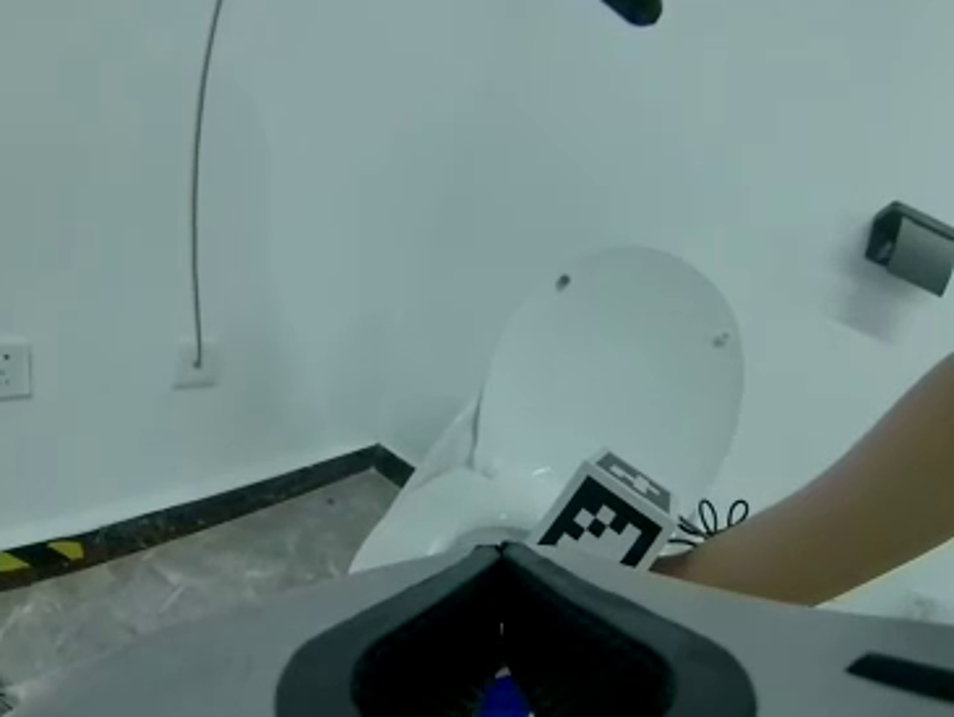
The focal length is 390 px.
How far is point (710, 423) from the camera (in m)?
0.510
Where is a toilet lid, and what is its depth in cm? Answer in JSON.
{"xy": [621, 358], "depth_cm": 56.9}
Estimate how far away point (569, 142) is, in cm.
87.8
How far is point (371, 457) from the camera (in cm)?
121.4
